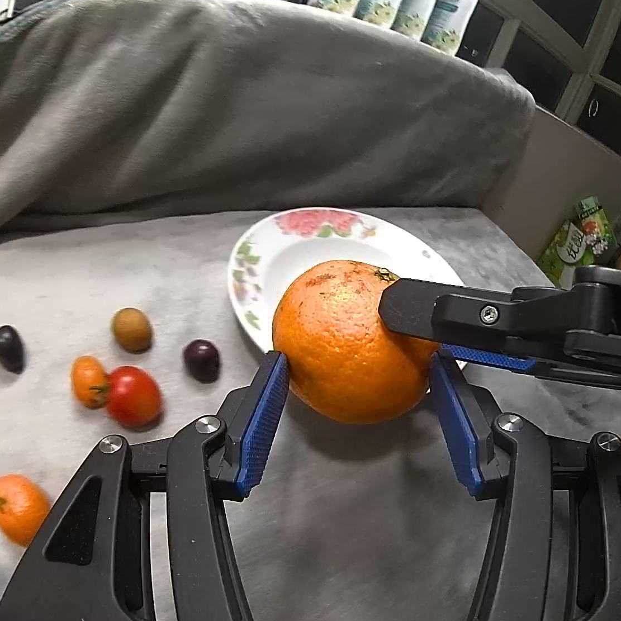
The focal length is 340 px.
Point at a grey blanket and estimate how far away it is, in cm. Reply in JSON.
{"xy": [119, 100], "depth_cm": 17.9}
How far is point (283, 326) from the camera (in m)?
0.126
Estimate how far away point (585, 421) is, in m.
0.223
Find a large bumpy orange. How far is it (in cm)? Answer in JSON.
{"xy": [355, 370], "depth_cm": 11.2}
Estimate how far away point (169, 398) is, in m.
0.160
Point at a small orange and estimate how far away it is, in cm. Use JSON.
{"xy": [88, 375], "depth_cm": 13.2}
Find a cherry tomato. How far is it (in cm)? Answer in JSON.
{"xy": [134, 396], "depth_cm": 13.2}
